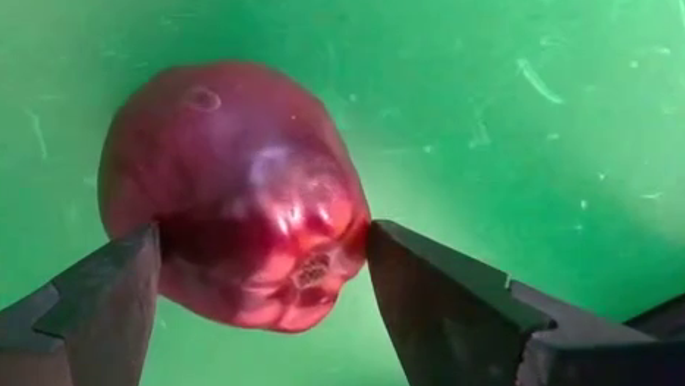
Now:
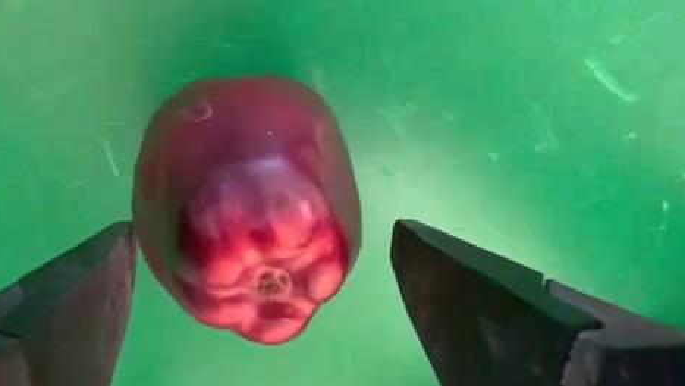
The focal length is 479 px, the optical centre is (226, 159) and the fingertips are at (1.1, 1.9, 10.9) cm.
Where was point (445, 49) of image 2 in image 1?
[387, 42]
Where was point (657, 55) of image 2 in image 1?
[582, 57]
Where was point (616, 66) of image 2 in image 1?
[545, 68]
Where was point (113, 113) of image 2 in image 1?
[45, 87]
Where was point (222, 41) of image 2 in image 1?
[162, 21]
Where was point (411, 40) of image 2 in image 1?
[355, 32]
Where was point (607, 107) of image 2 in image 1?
[535, 108]
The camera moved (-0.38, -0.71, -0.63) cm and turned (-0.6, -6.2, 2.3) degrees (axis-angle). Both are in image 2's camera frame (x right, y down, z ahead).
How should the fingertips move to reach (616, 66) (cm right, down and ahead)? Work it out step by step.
Match in image 1: (545, 68)
Lens distortion: small
With the camera's turn undone = (545, 68) rotated by (0.6, 6.2, -2.3) degrees = (622, 40)
Shift in y = 40 - 66 = -26 px
Pixels from centre = 40 - 159 = -119 px
Depth = (focal length * move down - pixels from centre * move ahead) / shift = (479 * (-0.71) - (-119) * (-0.63)) / (-26) = (-340.09 - 74.97) / (-26) = -415.06 / (-26) = 16.0 cm
Right of the camera: about 13.2 cm
Down from the camera: about -3.1 cm
Offset = (right, down, depth) - fingertips = (13.2, -3.1, 16.0) - (1.1, 1.9, 10.9) = (12.1, -5.0, 5.1) cm
Would the fingertips close on that exact spot? no
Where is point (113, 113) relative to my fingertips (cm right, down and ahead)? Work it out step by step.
Match in image 1: (45, 87)
Lens distortion: small
With the camera's turn undone = (45, 87) rotated by (0.6, 6.2, -2.3) degrees = (99, 90)
Shift in y = 90 - 113 = -23 px
Pixels from centre = 90 - 159 = -69 px
Depth = (focal length * move down - pixels from centre * move ahead) / shift = (479 * (-0.71) - (-69) * (-0.63)) / (-23) = (-340.09 - 43.47) / (-23) = -383.56 / (-23) = 16.7 cm
Right of the camera = (x - centre x) * depth / focal length = (113 - 226) * 16.7 / 479 = -3.9 cm
Down from the camera = (y - centre y) * depth / focal length = (113 - 159) * 16.7 / 479 = -1.6 cm
Offset = (right, down, depth) - fingertips = (-3.9, -1.6, 16.7) - (1.1, 1.9, 10.9) = (-5.0, -3.5, 5.8) cm
Would the fingertips close on that exact spot? no
